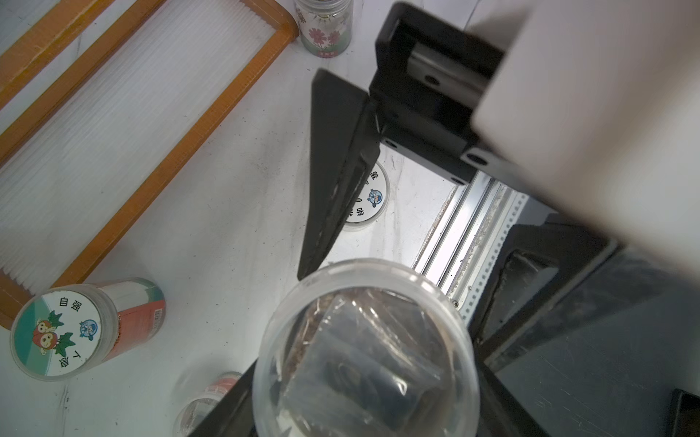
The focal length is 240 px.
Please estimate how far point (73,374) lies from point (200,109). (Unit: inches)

12.1 inches

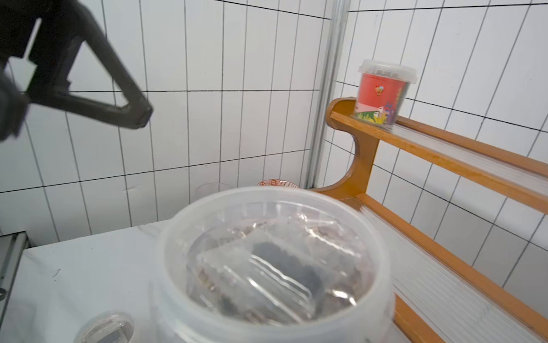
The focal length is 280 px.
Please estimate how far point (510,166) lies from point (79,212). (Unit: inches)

28.7 inches

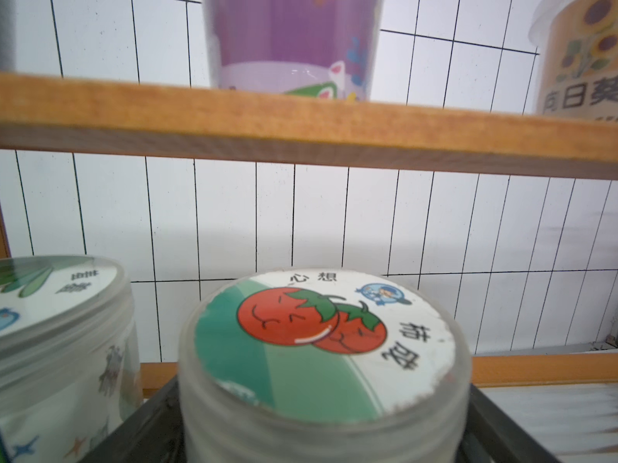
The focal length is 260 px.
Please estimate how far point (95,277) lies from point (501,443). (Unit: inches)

5.2 inches

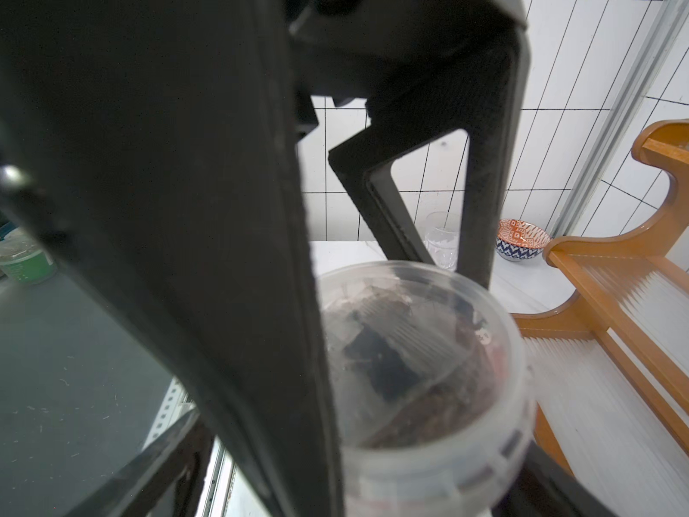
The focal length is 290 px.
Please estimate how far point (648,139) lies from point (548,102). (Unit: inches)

14.6 inches

